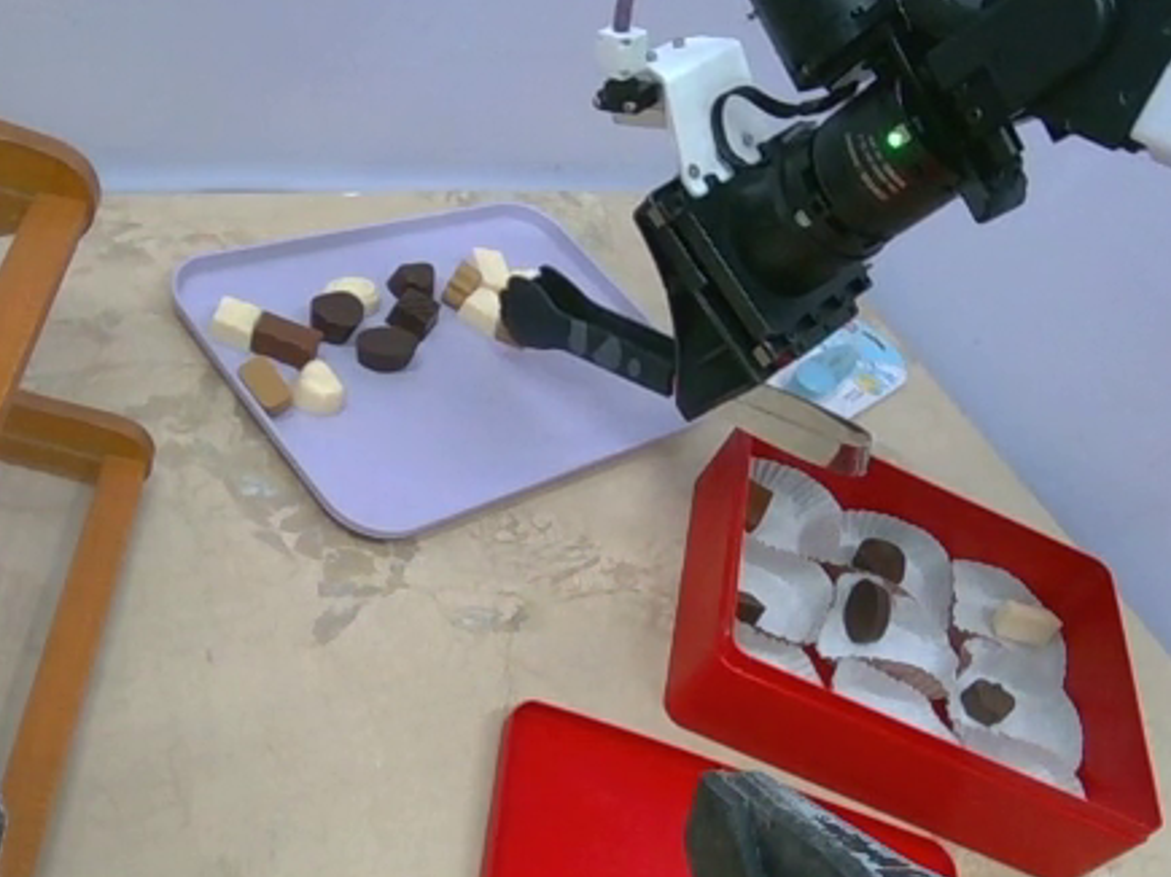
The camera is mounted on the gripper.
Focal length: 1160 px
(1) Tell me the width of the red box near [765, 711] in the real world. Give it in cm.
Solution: 26.8cm.
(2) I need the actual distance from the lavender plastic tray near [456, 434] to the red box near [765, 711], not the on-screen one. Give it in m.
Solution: 0.234m.
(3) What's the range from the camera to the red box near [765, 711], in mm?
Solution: 563mm.
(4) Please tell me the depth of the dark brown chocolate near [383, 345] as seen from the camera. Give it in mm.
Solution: 673mm.
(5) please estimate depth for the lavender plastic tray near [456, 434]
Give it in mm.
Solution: 665mm.
